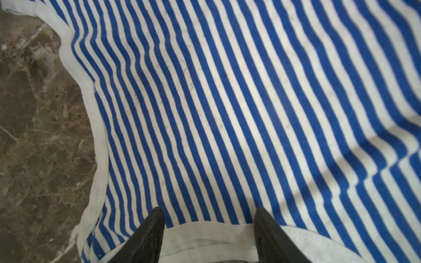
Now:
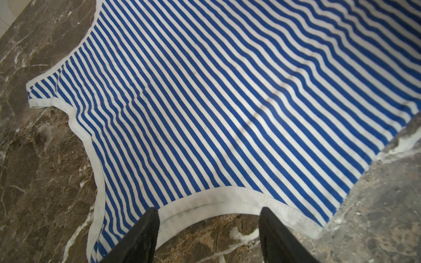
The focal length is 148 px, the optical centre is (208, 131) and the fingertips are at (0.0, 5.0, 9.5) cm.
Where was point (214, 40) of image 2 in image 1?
out of view
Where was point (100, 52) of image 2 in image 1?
out of view
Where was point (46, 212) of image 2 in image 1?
[46, 179]
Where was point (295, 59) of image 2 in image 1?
out of view
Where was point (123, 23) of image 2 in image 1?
out of view
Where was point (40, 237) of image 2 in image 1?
[38, 207]
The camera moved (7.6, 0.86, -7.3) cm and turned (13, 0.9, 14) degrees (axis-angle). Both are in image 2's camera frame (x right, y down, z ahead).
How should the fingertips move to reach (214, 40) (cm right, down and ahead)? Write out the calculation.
Same point in image 1: out of view, so can't triangulate
Estimated depth ≈ 17.5 cm
Right of the camera ≈ 0.6 cm
Down from the camera ≈ -10.1 cm
From the fingertips = (right, down, depth) - fingertips = (0.6, -10.1, 17.5) - (0.0, 5.0, 9.5) = (0.6, -15.1, 8.0) cm
Would the fingertips close on that exact spot? no
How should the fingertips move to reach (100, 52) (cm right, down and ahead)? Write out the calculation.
Same point in image 1: out of view, so can't triangulate
Estimated depth ≈ 21.6 cm
Right of the camera ≈ -15.9 cm
Down from the camera ≈ -10.8 cm
From the fingertips = (right, down, depth) - fingertips = (-15.9, -10.8, 21.6) - (0.0, 5.0, 9.5) = (-15.9, -15.8, 12.1) cm
Would the fingertips close on that exact spot? no
